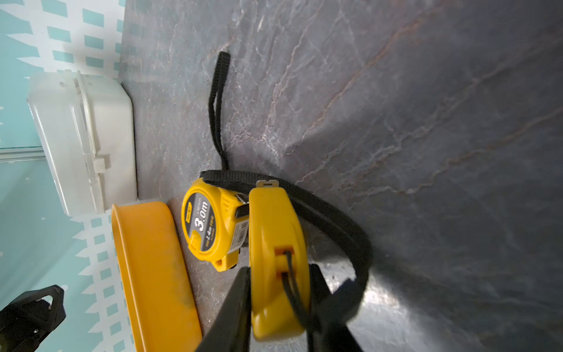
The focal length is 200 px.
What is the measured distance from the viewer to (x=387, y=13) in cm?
7.4

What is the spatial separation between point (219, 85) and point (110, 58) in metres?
0.505

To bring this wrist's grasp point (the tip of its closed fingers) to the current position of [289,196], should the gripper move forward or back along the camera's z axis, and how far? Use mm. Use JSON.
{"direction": "forward", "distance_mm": 18}

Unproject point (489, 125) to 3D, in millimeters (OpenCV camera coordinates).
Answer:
(65, -12, 60)

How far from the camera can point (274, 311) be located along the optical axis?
0.242 feet

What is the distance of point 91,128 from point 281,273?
1.539 ft

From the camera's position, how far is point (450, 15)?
0.205ft

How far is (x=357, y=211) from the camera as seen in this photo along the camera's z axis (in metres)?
0.093

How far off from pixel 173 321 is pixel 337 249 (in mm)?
255

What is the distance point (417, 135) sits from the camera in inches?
2.86

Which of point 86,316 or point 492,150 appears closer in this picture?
point 492,150

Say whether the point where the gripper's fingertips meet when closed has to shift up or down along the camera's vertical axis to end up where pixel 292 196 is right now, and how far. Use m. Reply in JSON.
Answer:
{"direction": "up", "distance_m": 0.037}

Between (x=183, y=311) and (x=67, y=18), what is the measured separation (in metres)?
0.526

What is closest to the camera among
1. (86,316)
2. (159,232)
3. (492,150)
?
(492,150)

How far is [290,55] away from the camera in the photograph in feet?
0.358

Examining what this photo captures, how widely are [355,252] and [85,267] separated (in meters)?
0.986

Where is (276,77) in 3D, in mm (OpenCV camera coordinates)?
(-1, -52, 119)

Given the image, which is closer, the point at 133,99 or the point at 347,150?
the point at 347,150

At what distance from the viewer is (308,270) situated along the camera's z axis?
0.079m

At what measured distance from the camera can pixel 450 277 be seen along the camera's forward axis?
71mm

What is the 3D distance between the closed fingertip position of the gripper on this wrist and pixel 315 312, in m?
0.032

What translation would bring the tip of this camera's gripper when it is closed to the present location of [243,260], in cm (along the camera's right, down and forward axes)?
(-3.1, 2.3, 7.9)

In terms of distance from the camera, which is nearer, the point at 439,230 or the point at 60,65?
the point at 439,230

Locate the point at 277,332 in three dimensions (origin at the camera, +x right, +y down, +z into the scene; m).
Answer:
(0.000, 0.057, 0.073)

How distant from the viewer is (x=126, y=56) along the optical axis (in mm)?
396

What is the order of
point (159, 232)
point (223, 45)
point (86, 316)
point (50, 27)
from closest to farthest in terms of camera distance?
point (223, 45) < point (159, 232) < point (50, 27) < point (86, 316)

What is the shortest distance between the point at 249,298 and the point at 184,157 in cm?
20.0
